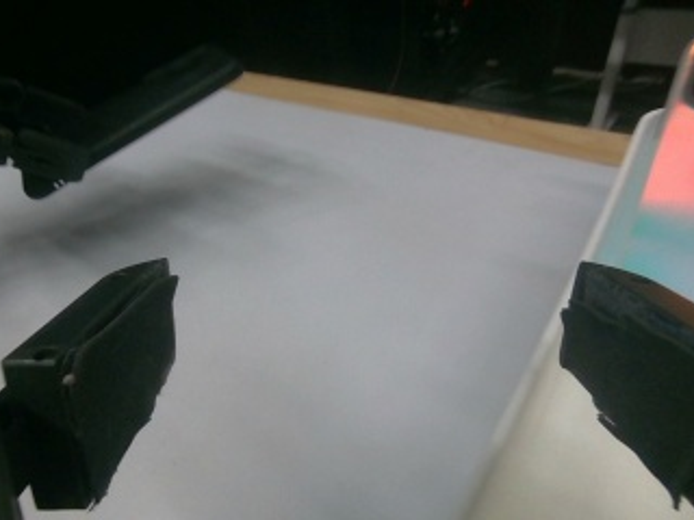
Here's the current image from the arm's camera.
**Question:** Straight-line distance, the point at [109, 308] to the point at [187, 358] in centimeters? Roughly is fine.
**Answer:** 20

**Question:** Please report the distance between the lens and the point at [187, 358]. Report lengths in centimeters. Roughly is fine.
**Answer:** 26

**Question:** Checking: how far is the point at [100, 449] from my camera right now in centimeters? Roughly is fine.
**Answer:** 7

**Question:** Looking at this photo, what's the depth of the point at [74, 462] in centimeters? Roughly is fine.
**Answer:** 6

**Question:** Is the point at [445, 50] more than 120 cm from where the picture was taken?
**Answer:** Yep.

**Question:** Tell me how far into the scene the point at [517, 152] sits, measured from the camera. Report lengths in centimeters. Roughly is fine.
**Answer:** 40

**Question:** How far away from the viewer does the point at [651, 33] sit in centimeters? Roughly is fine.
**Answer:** 140

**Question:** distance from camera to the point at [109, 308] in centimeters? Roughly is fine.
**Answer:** 7

